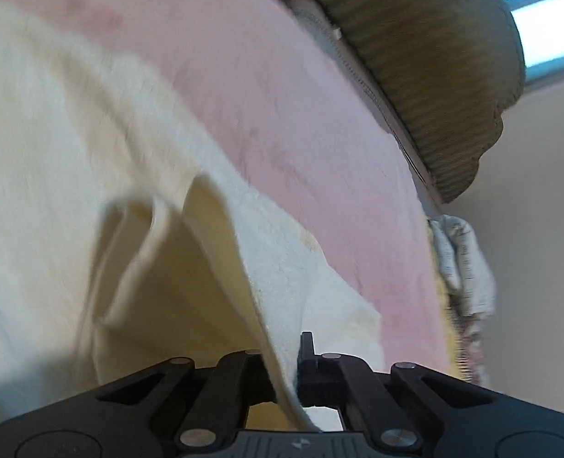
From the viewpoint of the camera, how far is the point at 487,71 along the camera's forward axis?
1.435 metres

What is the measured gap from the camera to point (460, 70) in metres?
1.445

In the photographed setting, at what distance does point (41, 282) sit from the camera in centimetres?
10.8

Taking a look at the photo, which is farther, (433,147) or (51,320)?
(433,147)

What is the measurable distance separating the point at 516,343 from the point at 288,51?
2095 millimetres

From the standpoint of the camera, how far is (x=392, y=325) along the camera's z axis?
41.5 centimetres

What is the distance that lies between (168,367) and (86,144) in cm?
11.6

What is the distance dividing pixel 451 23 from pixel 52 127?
5.474 ft

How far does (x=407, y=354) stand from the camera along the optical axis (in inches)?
16.93

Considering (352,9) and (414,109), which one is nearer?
(352,9)

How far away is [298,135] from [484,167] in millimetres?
2141

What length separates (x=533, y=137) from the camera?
5.883 feet

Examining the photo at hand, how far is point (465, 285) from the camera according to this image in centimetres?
101.7

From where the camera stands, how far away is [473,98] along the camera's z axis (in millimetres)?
1589

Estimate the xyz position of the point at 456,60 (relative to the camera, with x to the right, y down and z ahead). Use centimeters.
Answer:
(83.7, -85.0, 140.4)

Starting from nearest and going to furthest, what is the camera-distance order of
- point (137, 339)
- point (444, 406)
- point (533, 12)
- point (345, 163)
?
1. point (444, 406)
2. point (137, 339)
3. point (345, 163)
4. point (533, 12)

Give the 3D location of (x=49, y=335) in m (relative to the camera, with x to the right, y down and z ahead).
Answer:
(-0.087, 0.037, 0.103)
